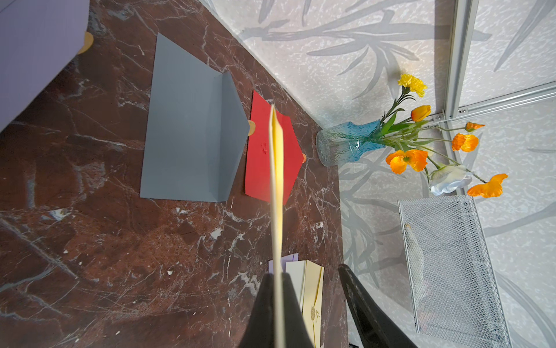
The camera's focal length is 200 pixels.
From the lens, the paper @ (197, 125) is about 309 mm away.
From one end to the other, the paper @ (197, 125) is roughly 219 mm.
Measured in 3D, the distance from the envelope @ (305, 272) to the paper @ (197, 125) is 408 mm.
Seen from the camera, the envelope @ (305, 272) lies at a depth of 492 mm.
